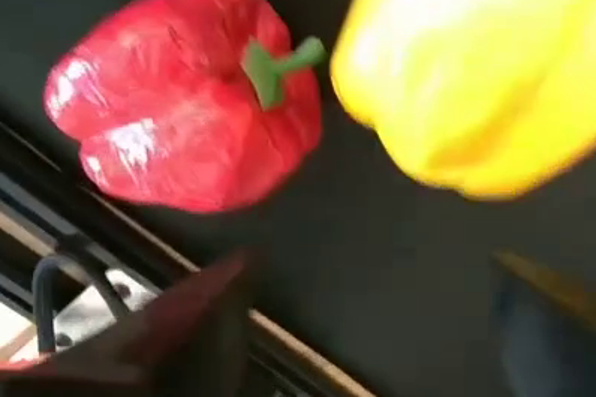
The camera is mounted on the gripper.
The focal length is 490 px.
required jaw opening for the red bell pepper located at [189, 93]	8 centimetres
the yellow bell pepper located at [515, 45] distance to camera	11 centimetres
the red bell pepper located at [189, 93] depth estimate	13 centimetres
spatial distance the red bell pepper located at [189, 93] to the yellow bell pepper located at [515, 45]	8 centimetres
